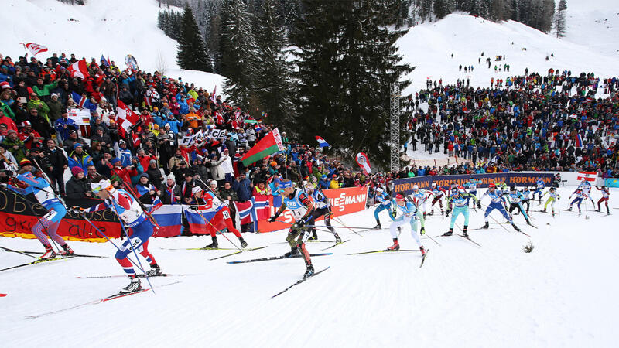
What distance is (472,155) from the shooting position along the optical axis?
111ft

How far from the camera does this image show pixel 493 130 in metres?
34.2

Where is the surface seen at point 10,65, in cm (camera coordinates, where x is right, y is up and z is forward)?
(-976, 355, 1088)

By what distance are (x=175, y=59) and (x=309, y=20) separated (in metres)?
44.3

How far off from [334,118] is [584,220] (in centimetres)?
1758

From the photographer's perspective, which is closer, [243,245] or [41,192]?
[41,192]

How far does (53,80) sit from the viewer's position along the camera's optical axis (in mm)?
11469

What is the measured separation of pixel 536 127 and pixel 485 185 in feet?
34.3

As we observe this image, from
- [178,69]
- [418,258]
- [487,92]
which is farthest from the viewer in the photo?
[178,69]

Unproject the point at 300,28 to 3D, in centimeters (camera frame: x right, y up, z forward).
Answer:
(-77, 1260, 2878)

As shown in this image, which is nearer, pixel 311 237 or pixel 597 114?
pixel 311 237

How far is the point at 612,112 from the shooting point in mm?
32969

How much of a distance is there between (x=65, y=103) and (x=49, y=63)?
2.50m

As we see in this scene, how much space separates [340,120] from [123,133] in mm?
18306

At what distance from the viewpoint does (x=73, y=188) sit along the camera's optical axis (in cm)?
898

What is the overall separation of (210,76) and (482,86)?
3932 centimetres

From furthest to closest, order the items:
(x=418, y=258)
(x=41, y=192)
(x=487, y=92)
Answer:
(x=487, y=92)
(x=418, y=258)
(x=41, y=192)

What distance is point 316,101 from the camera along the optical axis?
1115 inches

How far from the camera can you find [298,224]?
7.89 m

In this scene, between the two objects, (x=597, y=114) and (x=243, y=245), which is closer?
(x=243, y=245)

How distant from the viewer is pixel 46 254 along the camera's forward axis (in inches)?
311

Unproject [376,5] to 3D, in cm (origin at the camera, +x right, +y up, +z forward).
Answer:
(552, 1389, 2748)

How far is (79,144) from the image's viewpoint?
9.49m
